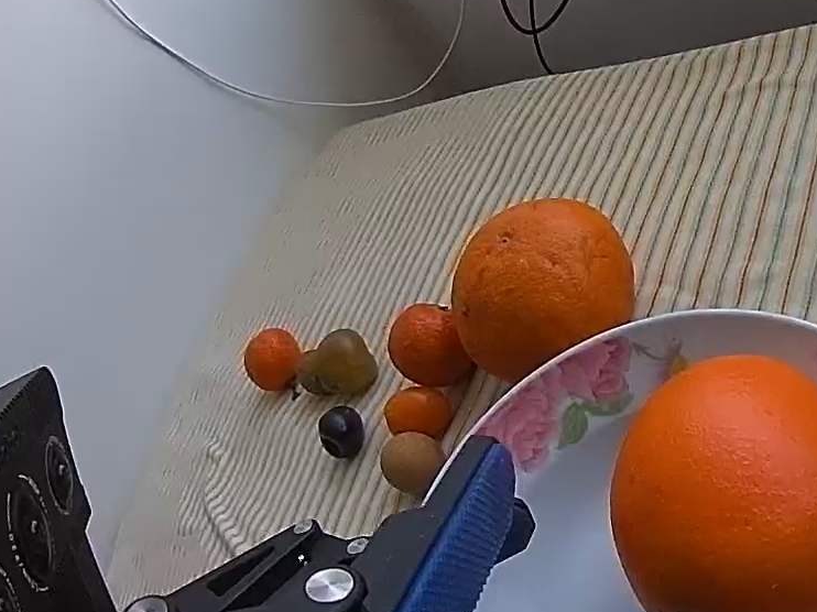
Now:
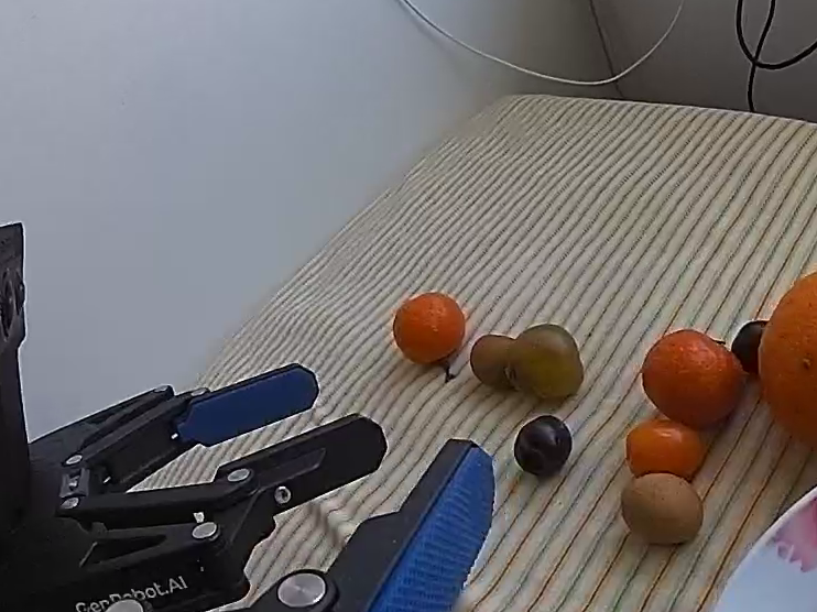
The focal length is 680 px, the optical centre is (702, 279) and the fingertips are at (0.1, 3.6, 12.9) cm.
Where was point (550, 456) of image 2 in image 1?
[342, 440]
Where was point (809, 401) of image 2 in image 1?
[475, 342]
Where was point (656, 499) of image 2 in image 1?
[397, 455]
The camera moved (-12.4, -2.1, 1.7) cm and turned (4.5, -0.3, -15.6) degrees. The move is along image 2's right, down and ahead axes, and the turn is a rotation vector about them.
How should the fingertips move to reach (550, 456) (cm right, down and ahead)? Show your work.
Same point in image 1: (342, 440)
Lens distortion: too large to triangulate
Depth ≈ 25.6 cm
Right of the camera ≈ -6.0 cm
Down from the camera ≈ 7.0 cm
Offset = (right, down, depth) - fingertips = (-6.0, 7.0, 25.6) - (0.1, 3.6, 12.9) = (-6.1, 3.4, 12.7) cm
Is that point where the fingertips would close? no
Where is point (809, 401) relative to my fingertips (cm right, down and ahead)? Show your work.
Same point in image 1: (475, 342)
Lens distortion: small
With the camera's turn undone = (475, 342) rotated by (-4.5, 0.3, 15.6) degrees = (462, 332)
Shift in x = 462 - 809 = -347 px
Pixels from centre = 462 - 702 = -240 px
Depth = (focal length * move right - pixels from centre * move ahead) / shift = (680 * (-12.4) - (-240) * 1.7) / (-347) = (-8432 - (-408)) / (-347) = -8024 / (-347) = 23.1 cm
Right of the camera = (x - centre x) * depth / focal length = (809 - 702) * 23.1 / 680 = 3.6 cm
Down from the camera = (y - centre y) * depth / focal length = (401 - 279) * 23.1 / 680 = 4.1 cm
Offset = (right, down, depth) - fingertips = (3.6, 4.1, 23.1) - (0.1, 3.6, 12.9) = (3.5, 0.5, 10.2) cm
Is that point where the fingertips would close? no
